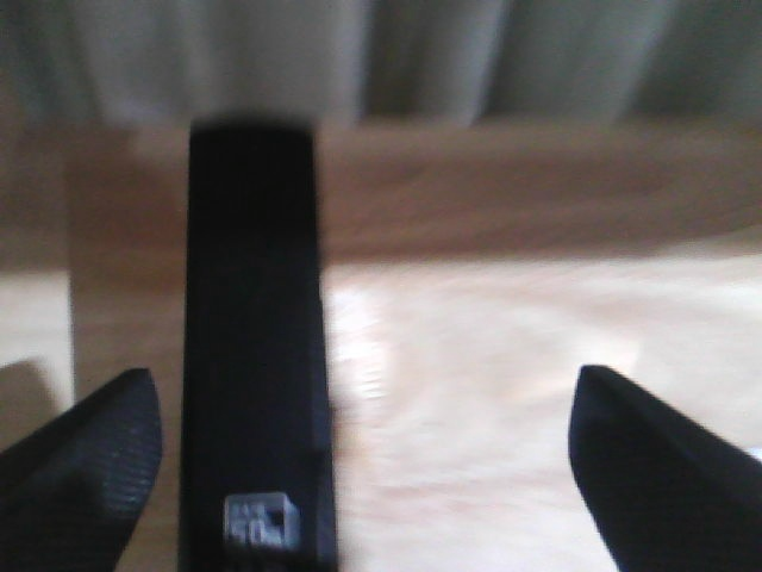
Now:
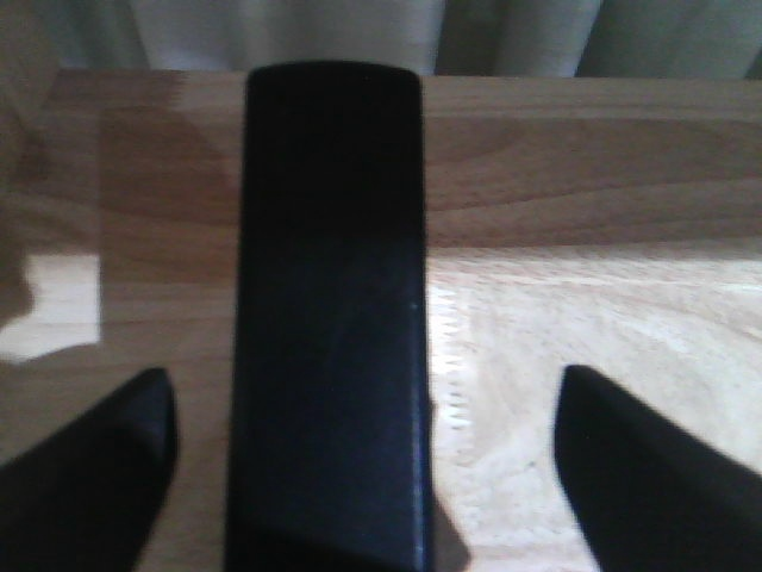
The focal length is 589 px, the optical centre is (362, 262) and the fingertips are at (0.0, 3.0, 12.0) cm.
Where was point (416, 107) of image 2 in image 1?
[310, 155]
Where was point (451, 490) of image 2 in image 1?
[368, 447]
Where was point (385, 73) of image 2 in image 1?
[287, 133]
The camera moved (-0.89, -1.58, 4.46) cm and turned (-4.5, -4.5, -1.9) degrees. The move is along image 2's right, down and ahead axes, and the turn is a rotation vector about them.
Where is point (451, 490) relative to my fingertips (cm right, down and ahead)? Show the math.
Same point in image 1: (368, 447)
Lens distortion: small
With the camera's turn undone = (368, 447) rotated by (4.5, 4.5, 1.9) degrees = (409, 399)
Parallax in y = 399 - 490 = -91 px
Pixels from centre = 399 - 262 = 137 px
Depth = (focal length * move down - pixels from centre * move ahead) / parallax = (589 * (-1.58) - 137 * 4.46) / (-91) = (-930.62 - 611.02) / (-91) = -1541.64 / (-91) = 16.9 cm
Right of the camera = (x - centre x) * depth / focal length = (451 - 362) * 16.9 / 589 = 2.6 cm
Down from the camera = (y - centre y) * depth / focal length = (490 - 262) * 16.9 / 589 = 6.5 cm
From the fingertips = (right, down, depth) - fingertips = (2.6, 6.5, 16.9) - (0.0, 3.0, 12.0) = (2.6, 3.5, 4.9) cm
Is that point where the fingertips would close? no
